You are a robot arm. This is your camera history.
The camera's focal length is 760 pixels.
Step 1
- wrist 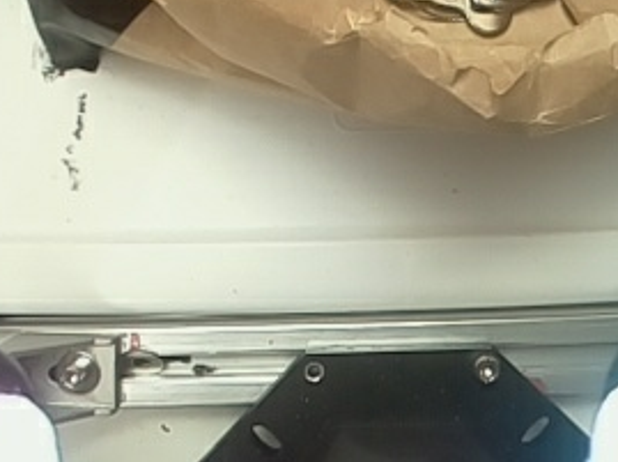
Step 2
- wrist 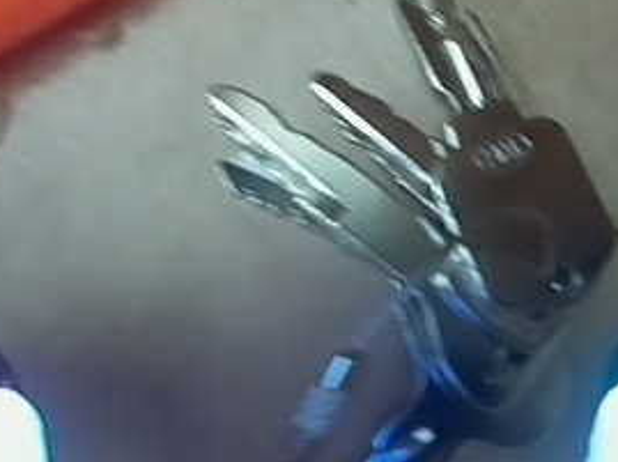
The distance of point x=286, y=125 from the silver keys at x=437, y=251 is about 1.1 inches.
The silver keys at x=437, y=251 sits 4.4 inches from the camera.
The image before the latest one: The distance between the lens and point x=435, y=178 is 11.0 inches.
